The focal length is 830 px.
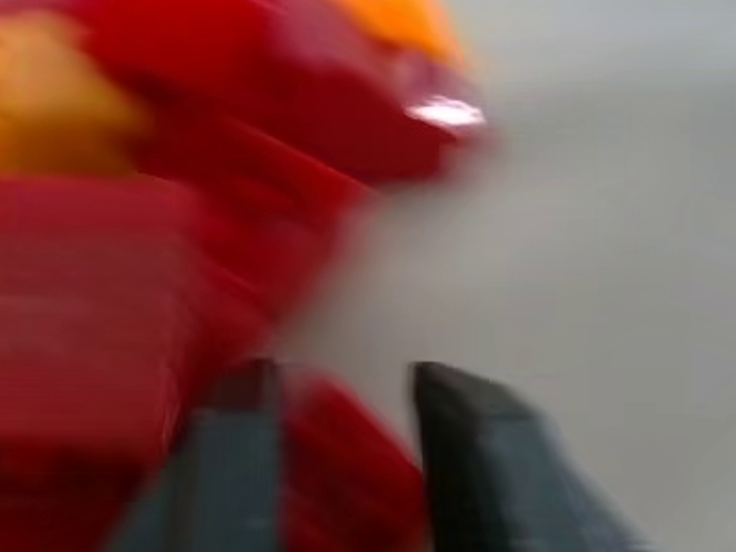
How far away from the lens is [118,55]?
5.22 inches

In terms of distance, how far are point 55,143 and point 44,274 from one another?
40 millimetres

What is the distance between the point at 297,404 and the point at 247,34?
6.8 cm

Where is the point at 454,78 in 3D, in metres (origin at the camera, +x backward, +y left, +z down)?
(-0.174, -0.017, -0.040)

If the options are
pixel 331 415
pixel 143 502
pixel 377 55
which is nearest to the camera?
pixel 143 502

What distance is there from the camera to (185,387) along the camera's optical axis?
0.305ft

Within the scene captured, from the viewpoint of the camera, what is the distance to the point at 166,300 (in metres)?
0.097

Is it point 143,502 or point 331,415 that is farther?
point 331,415

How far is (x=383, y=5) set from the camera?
173 millimetres

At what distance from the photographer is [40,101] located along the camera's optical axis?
13.3 cm

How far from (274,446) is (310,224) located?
7.2cm

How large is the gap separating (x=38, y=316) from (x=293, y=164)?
57 millimetres

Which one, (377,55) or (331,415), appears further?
(377,55)

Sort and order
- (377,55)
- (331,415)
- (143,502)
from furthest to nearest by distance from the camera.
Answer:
(377,55)
(331,415)
(143,502)

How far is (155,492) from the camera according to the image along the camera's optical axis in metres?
0.069

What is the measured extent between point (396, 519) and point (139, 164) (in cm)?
7.4

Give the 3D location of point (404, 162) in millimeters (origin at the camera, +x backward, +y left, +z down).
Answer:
(-162, -7, -22)

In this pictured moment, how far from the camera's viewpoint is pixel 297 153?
0.142 metres

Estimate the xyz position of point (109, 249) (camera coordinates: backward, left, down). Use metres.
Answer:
(-0.103, 0.033, -0.003)

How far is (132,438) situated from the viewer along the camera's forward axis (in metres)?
0.084

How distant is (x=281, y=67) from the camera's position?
14.0 cm
